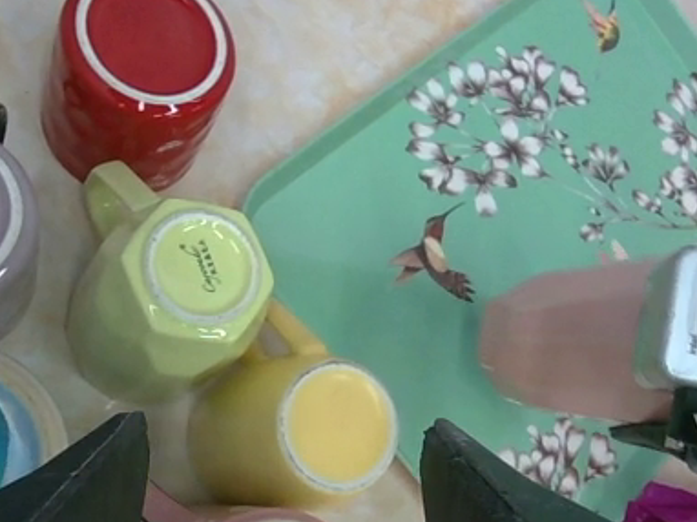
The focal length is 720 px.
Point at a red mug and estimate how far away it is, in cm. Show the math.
Position in the image: (143, 57)
Opposite edges: (51, 59), (224, 94)
Size in the image = sqrt((224 - 51)**2 + (94 - 59)**2) = 177 px
Real size ~ 8.1 cm
Depth = focal length * real size / size in the image = 720 * 8.1 / 177 = 32.9 cm
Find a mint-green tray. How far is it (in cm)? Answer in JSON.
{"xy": [581, 126], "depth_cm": 52.6}
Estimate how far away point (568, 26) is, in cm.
54.3
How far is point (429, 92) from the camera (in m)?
0.482
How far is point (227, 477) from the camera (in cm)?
34.0
